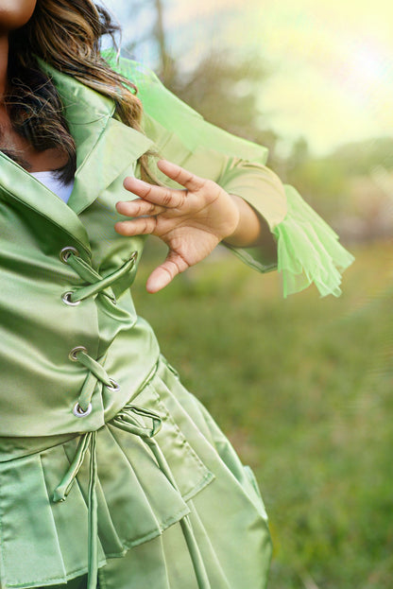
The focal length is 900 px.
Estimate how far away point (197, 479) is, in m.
0.956
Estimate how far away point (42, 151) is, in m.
0.980
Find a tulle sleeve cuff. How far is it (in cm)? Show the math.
Location: (308, 250)
Edge pixels: (285, 186), (325, 295)
Span in pixels = sqrt((325 - 285)^2 + (295 - 186)^2) = 116 px
Actual span ≈ 13.5 cm
Depth = focal length * actual span / span in pixels = 900 * 13.5 / 116 = 104.7 cm
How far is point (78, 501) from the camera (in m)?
0.886
